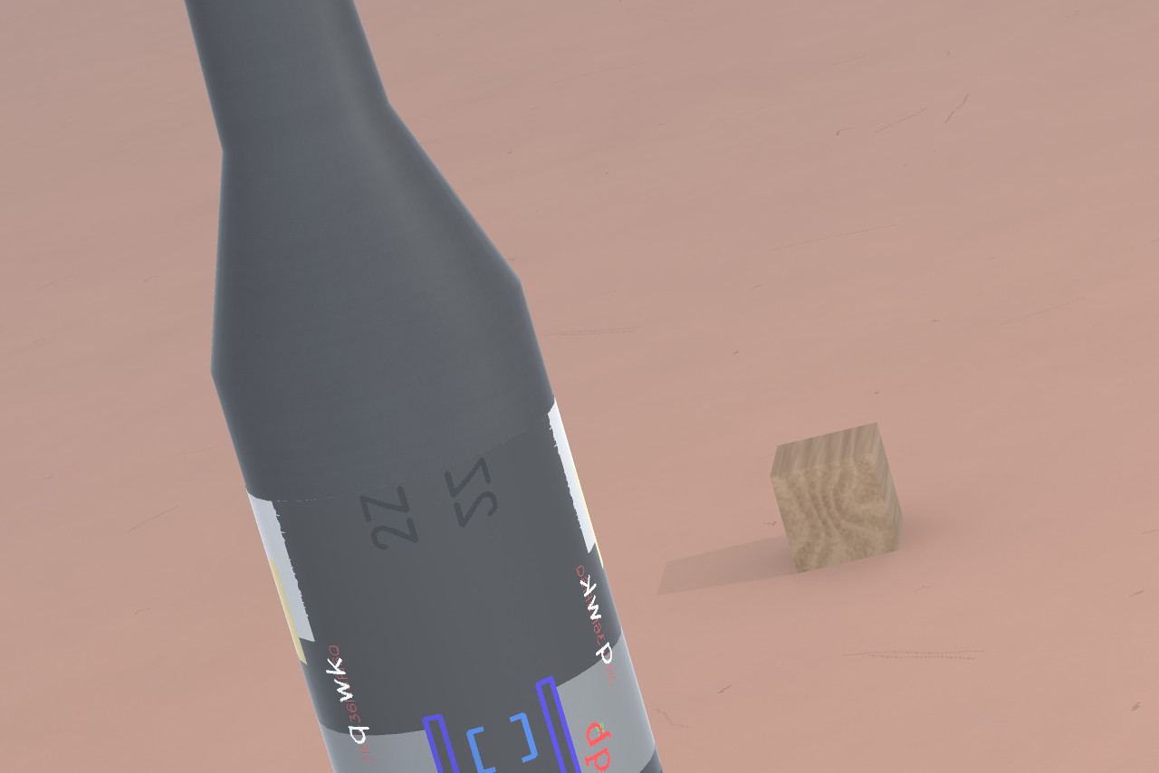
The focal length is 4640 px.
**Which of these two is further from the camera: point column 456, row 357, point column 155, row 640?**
point column 155, row 640

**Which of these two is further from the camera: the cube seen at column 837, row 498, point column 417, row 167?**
cube seen at column 837, row 498

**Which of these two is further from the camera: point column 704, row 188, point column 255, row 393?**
point column 704, row 188

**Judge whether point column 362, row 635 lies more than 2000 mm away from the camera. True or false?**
false

